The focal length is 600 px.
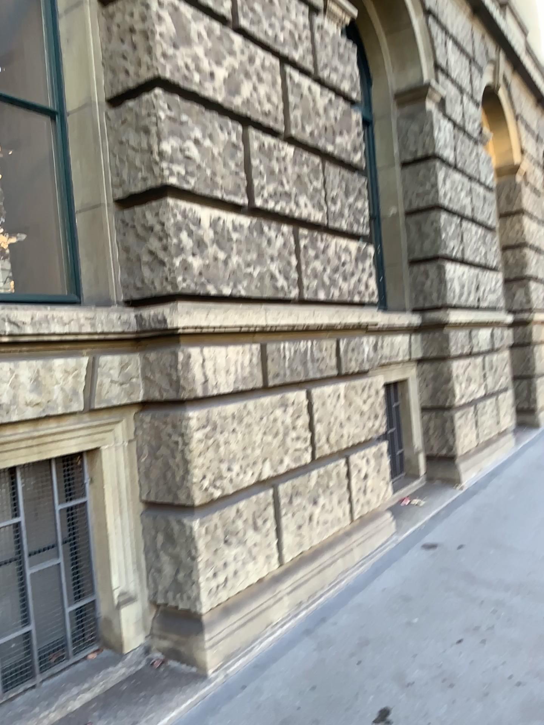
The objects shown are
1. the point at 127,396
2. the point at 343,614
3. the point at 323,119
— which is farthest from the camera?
the point at 323,119

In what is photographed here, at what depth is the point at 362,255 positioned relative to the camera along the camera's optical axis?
4.49 meters

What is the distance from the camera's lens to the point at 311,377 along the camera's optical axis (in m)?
3.78

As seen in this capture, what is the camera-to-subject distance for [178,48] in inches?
117

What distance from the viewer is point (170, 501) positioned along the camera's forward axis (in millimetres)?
3004

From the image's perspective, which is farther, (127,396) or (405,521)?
(405,521)

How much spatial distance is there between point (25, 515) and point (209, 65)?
7.88 ft

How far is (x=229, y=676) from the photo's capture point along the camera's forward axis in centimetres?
280

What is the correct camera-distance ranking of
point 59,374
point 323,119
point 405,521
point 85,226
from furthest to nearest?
point 405,521, point 323,119, point 85,226, point 59,374

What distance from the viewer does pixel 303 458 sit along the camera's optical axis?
3.64 metres

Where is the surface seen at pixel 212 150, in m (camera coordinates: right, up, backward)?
(-0.30, 1.07, -3.14)

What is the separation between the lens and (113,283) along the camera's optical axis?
2.99 meters

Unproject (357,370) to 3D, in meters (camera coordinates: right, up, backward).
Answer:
(0.62, -0.12, -4.30)

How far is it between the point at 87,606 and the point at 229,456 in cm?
98

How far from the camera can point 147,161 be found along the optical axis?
2.87 metres

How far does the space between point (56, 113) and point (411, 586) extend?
3356 millimetres

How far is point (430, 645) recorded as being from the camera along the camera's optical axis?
2975 millimetres

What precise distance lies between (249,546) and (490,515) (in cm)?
247

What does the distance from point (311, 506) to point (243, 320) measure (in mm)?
1274

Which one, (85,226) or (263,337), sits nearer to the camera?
(85,226)

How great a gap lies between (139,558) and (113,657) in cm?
47

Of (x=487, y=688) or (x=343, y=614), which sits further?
(x=343, y=614)

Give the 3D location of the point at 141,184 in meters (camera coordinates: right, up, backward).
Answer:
(-0.62, 0.82, -2.90)
